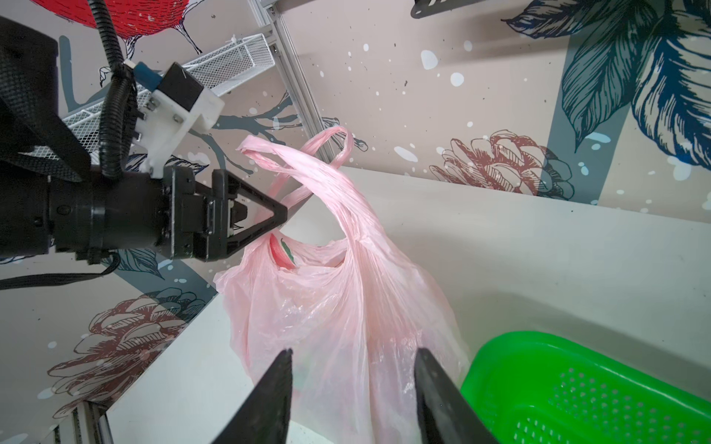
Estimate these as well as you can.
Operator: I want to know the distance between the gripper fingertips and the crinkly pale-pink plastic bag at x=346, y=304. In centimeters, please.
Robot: Roughly 10.4 cm
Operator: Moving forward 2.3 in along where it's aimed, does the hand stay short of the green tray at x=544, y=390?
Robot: Yes
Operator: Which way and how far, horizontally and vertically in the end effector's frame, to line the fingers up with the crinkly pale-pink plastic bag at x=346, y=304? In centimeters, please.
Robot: Left 0.7 cm; down 5.7 cm
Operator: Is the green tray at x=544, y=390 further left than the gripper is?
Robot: No
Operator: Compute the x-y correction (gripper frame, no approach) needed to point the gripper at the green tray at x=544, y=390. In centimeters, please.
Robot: Right 19.8 cm; down 17.7 cm
